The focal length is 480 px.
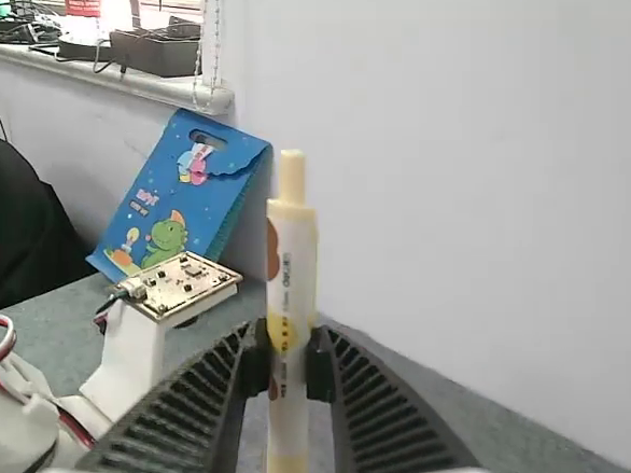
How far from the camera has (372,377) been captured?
0.346ft

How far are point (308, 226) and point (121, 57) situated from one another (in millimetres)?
776

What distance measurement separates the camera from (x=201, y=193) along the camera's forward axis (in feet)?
2.211

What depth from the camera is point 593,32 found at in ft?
1.320

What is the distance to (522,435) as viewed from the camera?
497mm

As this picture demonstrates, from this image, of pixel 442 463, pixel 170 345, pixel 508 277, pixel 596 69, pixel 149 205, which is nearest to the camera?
pixel 442 463

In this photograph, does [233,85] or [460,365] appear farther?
[233,85]

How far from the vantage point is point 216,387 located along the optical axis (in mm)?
100

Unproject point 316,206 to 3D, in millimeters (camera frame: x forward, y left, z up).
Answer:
(640, -1, 40)

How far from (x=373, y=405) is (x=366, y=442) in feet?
0.033

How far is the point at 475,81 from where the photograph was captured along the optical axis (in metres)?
0.472

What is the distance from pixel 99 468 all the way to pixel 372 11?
526 mm

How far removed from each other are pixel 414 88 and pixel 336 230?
0.204 m

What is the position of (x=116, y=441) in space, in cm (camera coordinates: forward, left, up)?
(8.2, 3.3, -3.4)

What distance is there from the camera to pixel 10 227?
810mm

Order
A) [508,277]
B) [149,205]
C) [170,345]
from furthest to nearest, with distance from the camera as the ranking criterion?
[149,205]
[170,345]
[508,277]

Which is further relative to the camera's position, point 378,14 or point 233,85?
point 233,85

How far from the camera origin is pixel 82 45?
0.805m

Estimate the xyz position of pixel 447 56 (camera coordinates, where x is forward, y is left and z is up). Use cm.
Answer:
(48.1, -13.0, 17.7)

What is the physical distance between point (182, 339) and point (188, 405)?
550 millimetres

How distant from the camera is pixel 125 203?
29.14 inches

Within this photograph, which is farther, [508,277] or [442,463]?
[508,277]

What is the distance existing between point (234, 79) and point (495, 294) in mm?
434
